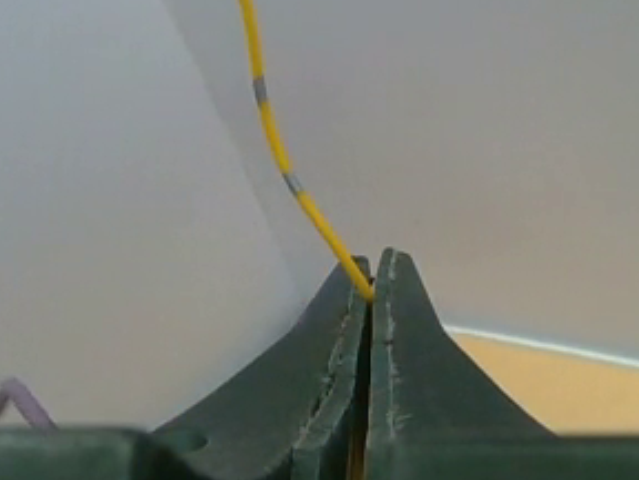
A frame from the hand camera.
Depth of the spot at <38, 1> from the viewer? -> 76.7 cm
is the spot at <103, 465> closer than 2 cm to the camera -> no
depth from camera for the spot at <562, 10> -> 60.3 cm
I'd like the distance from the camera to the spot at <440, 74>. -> 71.6 cm
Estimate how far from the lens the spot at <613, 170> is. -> 66.7 cm
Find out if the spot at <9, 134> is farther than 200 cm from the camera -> no
